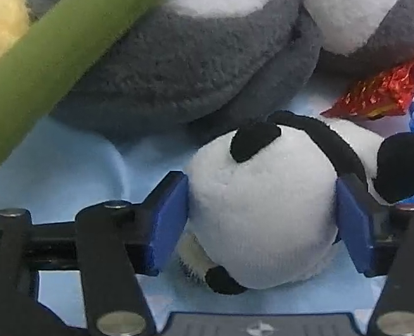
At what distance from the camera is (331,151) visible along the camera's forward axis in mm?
157

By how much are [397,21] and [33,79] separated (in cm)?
21.2

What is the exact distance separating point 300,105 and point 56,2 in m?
0.165

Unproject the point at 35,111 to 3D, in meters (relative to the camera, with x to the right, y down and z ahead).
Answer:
(-0.064, -0.019, 0.167)

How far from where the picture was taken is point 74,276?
20.0 centimetres

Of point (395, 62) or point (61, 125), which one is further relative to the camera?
point (395, 62)

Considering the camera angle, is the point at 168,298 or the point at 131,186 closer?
the point at 168,298

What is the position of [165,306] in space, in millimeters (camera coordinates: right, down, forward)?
(-19, 61, 201)

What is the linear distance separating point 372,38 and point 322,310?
0.525ft

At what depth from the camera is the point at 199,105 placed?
8.78 inches

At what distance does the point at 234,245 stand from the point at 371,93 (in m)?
0.156

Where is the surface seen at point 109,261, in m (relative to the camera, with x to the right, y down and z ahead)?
(-0.018, 0.018, 0.086)

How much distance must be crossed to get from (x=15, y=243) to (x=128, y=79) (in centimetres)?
11.8

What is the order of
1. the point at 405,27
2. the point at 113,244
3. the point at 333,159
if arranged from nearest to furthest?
the point at 113,244
the point at 333,159
the point at 405,27

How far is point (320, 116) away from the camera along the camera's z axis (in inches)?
11.42

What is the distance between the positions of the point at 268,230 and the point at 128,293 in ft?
0.261

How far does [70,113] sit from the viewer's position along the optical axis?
0.207m

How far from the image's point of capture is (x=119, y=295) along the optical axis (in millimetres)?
75

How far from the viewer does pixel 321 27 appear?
0.850 feet

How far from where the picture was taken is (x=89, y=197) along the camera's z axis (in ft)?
0.735

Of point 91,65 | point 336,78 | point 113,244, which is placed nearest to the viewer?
point 113,244

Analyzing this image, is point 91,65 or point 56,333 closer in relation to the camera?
point 56,333

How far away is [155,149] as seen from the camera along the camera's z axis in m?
0.246
